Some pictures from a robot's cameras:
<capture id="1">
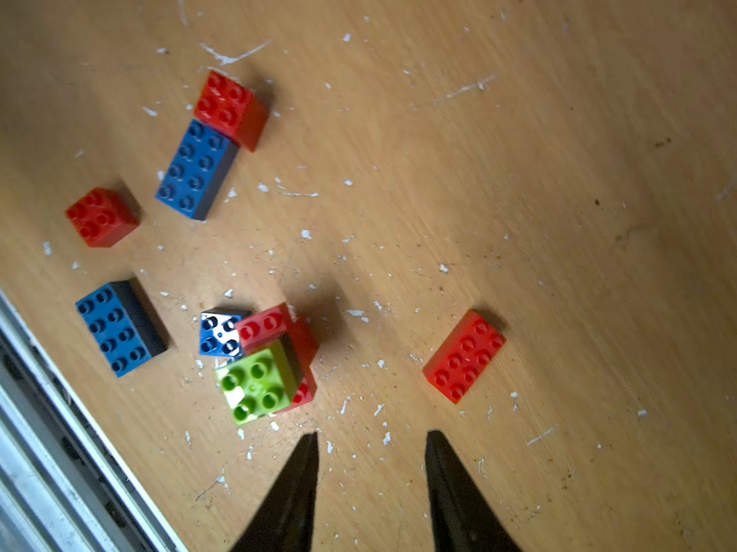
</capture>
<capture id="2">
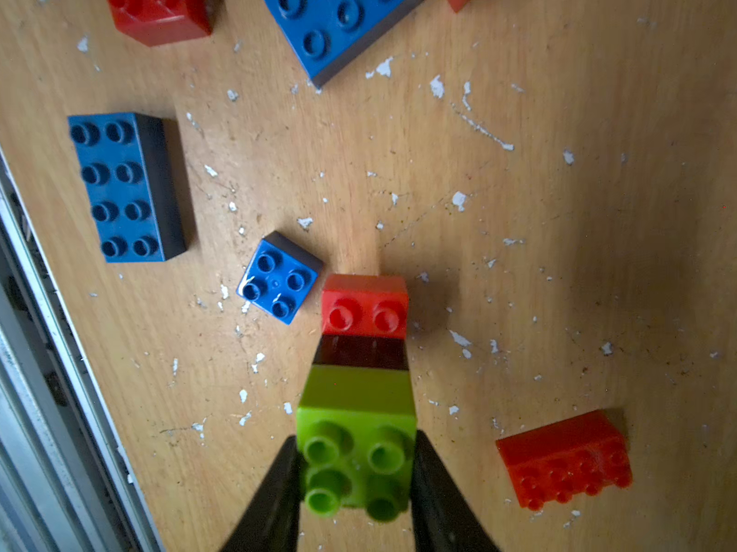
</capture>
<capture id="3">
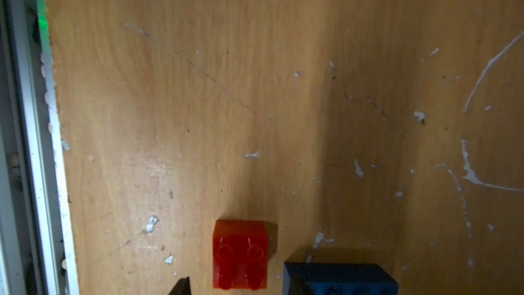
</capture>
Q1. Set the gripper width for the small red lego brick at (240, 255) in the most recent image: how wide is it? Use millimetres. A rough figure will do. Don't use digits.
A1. Thirty-one millimetres

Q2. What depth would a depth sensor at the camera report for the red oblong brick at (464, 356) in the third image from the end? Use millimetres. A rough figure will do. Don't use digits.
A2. Two hundred forty-one millimetres

